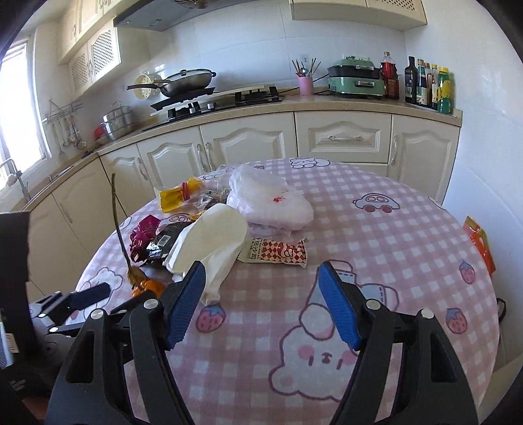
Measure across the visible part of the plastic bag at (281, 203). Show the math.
True size ~ 9.7 cm
Endpoints: (230, 189), (313, 212)
Apparent size = sqrt((313 - 230)**2 + (212 - 189)**2) = 86 px
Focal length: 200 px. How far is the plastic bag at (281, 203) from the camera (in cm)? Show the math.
Distance from the camera = focal length * true size / apparent size = 200 * 9.7 / 86 = 22.6 cm
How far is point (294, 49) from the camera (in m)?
0.916
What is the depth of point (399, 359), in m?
0.093
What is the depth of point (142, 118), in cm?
132.6
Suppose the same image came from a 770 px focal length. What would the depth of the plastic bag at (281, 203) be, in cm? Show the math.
Distance from the camera = focal length * true size / apparent size = 770 * 9.7 / 86 = 86.8 cm
